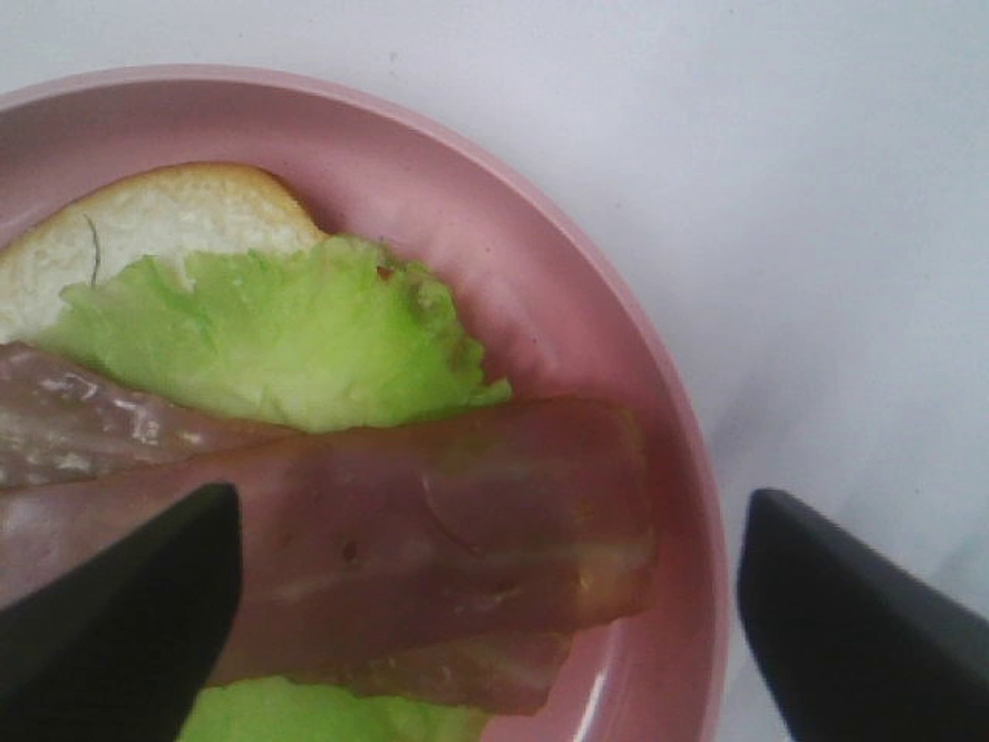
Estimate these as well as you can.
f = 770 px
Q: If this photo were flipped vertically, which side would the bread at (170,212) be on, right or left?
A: left
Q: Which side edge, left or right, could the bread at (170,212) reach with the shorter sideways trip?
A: left
